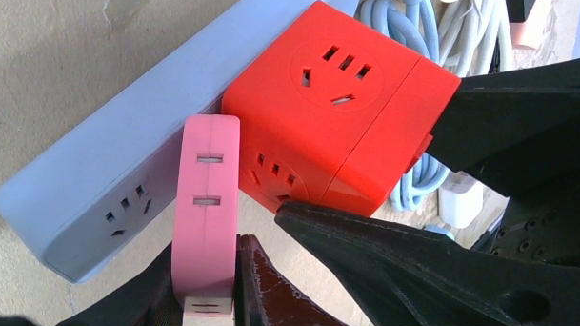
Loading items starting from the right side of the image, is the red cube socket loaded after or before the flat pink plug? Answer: before
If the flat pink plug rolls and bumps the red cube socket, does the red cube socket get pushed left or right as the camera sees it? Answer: right
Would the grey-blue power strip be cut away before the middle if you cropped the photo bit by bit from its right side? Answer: no
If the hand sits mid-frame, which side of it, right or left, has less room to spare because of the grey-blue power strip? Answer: left
